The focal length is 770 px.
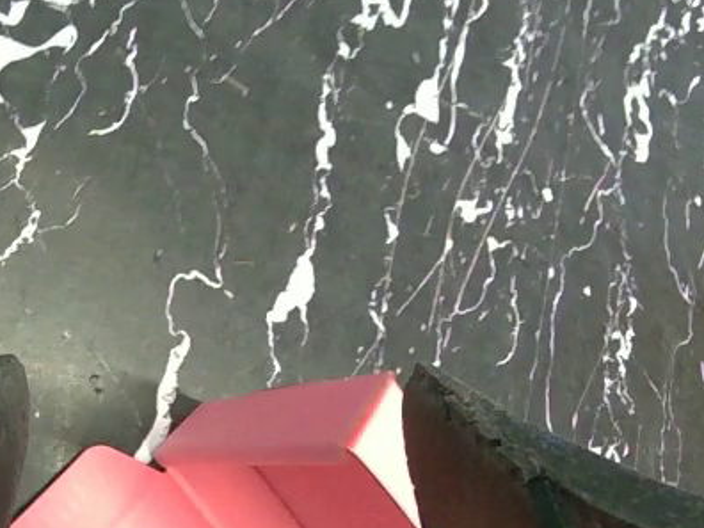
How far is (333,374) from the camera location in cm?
27.0

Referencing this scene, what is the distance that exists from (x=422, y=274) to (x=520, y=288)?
0.191 feet

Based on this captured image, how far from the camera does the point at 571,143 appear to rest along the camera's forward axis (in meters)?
0.389

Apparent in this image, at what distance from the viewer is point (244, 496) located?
21.9 centimetres

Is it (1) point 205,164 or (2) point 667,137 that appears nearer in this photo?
(1) point 205,164

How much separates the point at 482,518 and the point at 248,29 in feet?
0.684

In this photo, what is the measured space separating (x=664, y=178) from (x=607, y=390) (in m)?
0.131

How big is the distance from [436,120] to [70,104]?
0.159m

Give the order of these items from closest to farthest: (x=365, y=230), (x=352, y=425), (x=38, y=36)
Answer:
(x=352, y=425) → (x=38, y=36) → (x=365, y=230)

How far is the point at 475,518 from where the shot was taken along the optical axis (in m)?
0.109

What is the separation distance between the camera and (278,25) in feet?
0.918

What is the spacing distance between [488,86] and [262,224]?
145 mm

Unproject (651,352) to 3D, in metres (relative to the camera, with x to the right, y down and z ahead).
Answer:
(0.144, 0.044, 0.403)

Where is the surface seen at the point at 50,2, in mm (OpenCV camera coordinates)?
(-91, -79, 222)

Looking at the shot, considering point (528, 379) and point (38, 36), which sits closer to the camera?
point (38, 36)

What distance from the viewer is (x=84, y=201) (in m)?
0.219

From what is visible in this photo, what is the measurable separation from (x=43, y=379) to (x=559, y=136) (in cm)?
27.3

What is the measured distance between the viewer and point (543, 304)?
0.354m

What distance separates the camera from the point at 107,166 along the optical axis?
22.5 centimetres

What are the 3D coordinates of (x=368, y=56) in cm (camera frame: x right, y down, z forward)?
(0.5, -8.1, 30.8)

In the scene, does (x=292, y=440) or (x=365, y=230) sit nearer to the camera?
(x=292, y=440)

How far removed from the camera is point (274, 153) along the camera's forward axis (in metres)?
0.269

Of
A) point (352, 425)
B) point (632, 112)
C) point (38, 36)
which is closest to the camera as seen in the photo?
point (352, 425)
